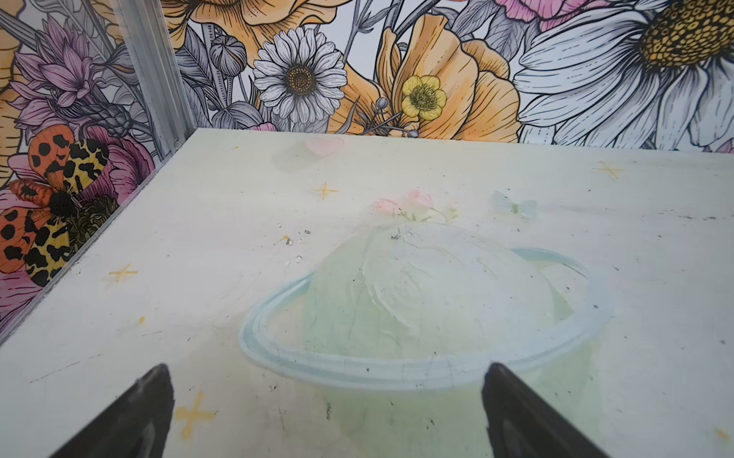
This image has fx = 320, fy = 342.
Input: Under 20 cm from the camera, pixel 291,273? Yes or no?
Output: No.
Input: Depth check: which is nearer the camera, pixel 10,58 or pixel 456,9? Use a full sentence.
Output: Of pixel 10,58 and pixel 456,9, the camera is closer to pixel 10,58.
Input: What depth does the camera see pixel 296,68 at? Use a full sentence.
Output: Relative to the camera, pixel 296,68 sits at a depth of 40.5 cm.
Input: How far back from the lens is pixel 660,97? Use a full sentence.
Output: The distance between the lens and pixel 660,97 is 42.3 cm.
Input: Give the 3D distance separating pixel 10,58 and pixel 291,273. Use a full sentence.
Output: The Euclidean distance from pixel 10,58 to pixel 291,273 measures 29.3 cm.
